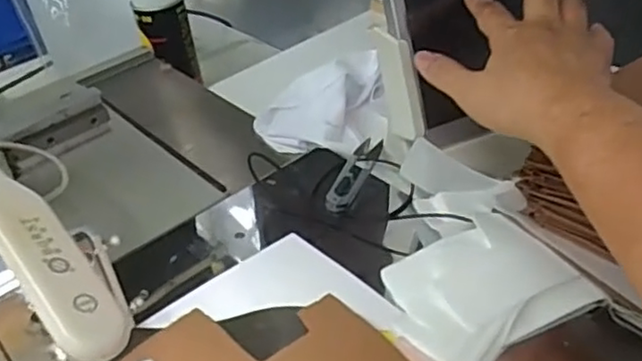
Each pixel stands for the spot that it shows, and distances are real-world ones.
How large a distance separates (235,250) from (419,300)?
0.472ft

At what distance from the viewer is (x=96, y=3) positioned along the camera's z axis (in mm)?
948

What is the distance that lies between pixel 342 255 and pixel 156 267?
137 mm

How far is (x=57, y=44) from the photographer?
90.7 cm

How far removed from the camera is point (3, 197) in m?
0.283

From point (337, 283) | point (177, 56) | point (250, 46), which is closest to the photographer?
point (337, 283)

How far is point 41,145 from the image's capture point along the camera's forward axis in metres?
0.553

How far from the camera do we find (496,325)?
41.0 cm

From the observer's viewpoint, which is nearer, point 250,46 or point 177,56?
point 177,56

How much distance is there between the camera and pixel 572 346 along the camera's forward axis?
1.623 ft

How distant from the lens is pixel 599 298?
427mm

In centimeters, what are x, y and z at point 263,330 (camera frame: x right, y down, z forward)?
(-3.8, 9.8, 43.2)

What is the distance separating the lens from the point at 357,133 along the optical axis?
0.620 m

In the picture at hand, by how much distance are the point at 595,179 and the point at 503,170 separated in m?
0.184

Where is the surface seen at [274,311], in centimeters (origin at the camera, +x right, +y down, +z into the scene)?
(-3.2, 8.8, 44.7)

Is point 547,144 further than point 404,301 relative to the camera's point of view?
No

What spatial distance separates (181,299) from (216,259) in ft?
0.136

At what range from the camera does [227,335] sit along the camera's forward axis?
42.9cm

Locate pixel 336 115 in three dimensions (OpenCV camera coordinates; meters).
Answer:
(0.015, -0.061, 0.619)

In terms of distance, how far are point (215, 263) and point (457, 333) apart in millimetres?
182

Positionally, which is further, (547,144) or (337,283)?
(337,283)

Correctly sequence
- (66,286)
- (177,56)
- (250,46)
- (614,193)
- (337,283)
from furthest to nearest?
(250,46) → (177,56) → (337,283) → (614,193) → (66,286)

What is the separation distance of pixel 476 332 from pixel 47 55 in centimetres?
72.6
